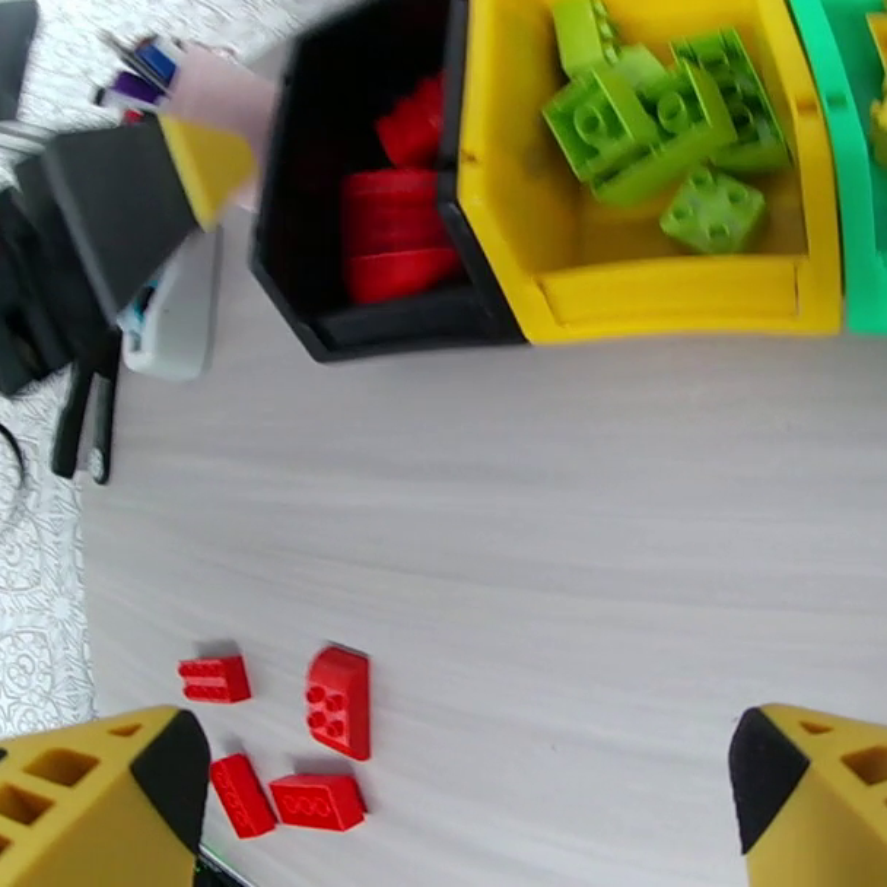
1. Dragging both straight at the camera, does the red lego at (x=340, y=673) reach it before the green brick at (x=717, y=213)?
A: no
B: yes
A
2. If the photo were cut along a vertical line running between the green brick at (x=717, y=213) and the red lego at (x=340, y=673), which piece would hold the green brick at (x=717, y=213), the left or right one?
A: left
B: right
B
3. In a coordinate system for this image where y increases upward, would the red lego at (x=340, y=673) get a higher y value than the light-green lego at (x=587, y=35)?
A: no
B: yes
A
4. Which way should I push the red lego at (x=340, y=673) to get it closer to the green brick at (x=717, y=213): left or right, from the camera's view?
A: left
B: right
B
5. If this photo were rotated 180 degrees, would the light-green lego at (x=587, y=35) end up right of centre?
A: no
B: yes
A
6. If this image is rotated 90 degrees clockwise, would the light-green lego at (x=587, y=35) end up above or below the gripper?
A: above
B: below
B
